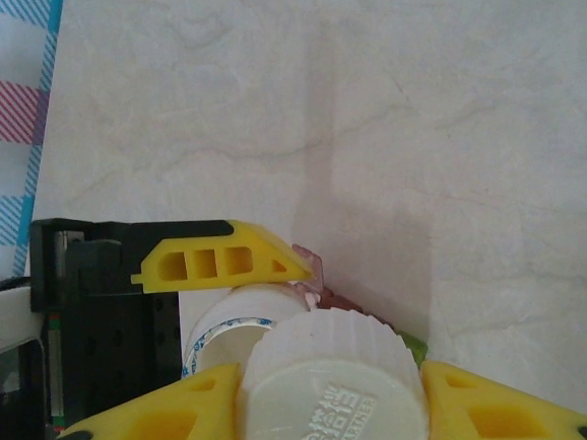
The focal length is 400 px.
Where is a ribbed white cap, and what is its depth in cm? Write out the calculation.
Pixel: (332, 404)
Endpoints: (240, 394), (424, 394)
Apparent size = 424 - 240 = 184 px
Physical size: about 3.7 cm
Distance from the camera = focal length * physical size / apparent size = 400 * 3.7 / 184 = 8.0 cm
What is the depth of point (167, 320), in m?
0.189
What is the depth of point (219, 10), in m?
0.384
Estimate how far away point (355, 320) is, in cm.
8.8
